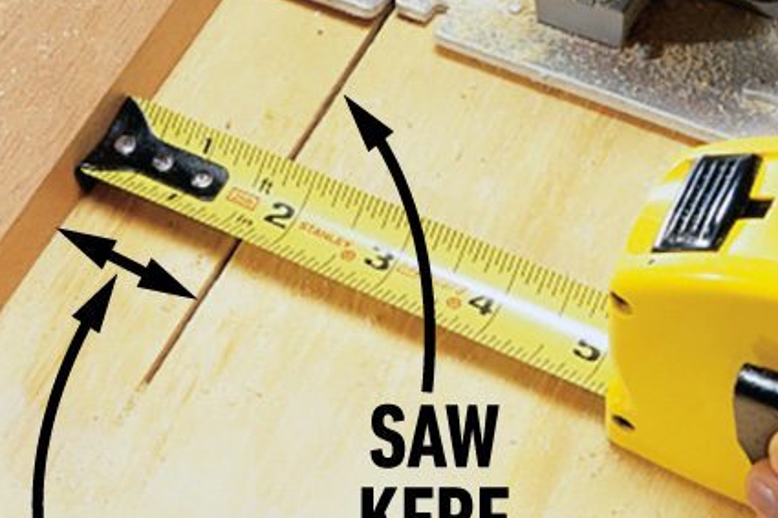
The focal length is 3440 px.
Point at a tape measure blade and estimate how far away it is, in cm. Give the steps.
Pixel: (356, 238)
Edge pixels: (108, 132), (605, 348)
Span in pixels = √((605 - 108)² + (348 - 132)²) = 542 px
Actual span ≈ 11.6 cm
Distance from the camera = focal length · actual span / span in pixels = 3440 · 11.6 / 542 = 73.6 cm
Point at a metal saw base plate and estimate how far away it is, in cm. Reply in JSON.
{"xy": [720, 55], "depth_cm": 76.0}
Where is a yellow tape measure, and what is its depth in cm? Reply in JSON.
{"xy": [685, 280], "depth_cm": 65.7}
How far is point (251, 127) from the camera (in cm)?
76.2
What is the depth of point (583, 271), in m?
0.736
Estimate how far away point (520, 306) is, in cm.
72.2
